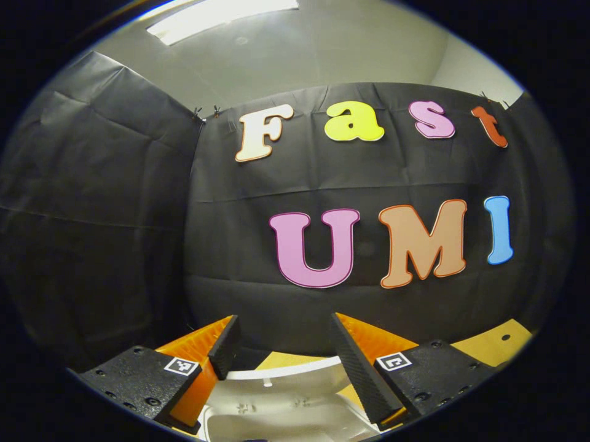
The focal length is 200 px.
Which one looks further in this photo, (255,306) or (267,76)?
(267,76)

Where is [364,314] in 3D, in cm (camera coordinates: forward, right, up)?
(61.6, 26.3, -38.9)

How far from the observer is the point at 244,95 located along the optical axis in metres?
1.897

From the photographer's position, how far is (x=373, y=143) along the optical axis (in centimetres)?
66.9

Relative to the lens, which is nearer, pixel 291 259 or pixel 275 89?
pixel 291 259

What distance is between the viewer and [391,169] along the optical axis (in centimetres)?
64.0

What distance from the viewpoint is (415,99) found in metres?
0.605

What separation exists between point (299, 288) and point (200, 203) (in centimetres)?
62.9

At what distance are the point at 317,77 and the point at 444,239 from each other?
2.165 meters

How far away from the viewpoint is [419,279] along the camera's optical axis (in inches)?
22.34

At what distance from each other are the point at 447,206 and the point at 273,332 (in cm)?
88.3

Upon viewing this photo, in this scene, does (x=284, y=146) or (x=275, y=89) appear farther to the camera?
(x=275, y=89)

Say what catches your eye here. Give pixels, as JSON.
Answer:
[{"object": "ceiling light", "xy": [220, 15]}, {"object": "white garbage bin lid", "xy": [281, 393]}]

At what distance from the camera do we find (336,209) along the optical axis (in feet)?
2.259

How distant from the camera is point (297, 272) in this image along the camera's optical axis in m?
0.705

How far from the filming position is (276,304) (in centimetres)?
70.6

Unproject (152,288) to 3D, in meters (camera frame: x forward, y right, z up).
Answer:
(0.547, -0.529, -0.289)

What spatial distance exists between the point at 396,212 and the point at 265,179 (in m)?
0.530
